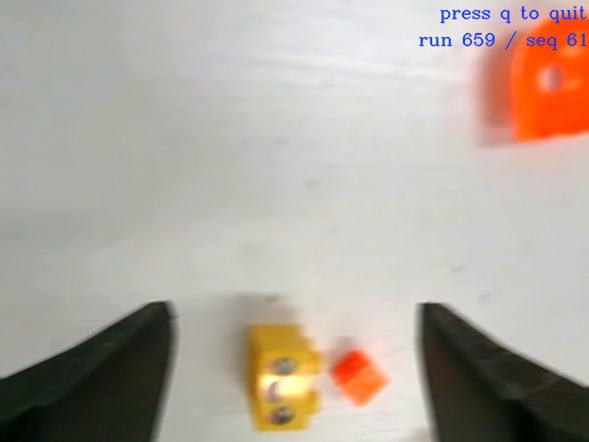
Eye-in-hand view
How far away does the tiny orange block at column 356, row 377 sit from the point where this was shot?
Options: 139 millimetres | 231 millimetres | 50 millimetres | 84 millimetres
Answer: 231 millimetres
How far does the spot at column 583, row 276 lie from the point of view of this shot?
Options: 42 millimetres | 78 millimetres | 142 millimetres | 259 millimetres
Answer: 259 millimetres
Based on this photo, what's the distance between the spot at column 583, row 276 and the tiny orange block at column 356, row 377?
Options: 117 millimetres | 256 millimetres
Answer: 117 millimetres
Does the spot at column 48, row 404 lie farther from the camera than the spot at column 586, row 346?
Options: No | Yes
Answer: No
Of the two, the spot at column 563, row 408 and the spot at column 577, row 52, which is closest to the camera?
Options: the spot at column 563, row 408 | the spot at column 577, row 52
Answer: the spot at column 563, row 408
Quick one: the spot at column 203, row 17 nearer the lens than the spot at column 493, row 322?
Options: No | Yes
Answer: Yes
